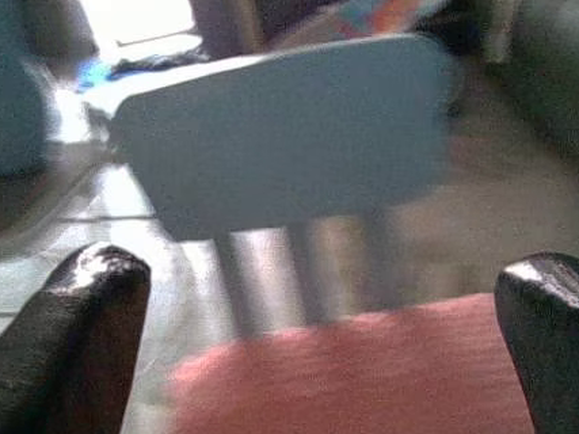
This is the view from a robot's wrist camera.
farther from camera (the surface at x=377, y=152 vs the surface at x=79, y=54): The surface at x=79, y=54.
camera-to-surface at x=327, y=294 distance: 65.0 centimetres.
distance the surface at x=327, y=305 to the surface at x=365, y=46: 28.9 centimetres.
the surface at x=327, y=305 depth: 64.8 centimetres.
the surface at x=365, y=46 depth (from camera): 55.4 centimetres.
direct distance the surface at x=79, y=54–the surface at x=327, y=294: 62.0 centimetres.
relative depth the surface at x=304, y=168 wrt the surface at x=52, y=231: -26.3 centimetres.
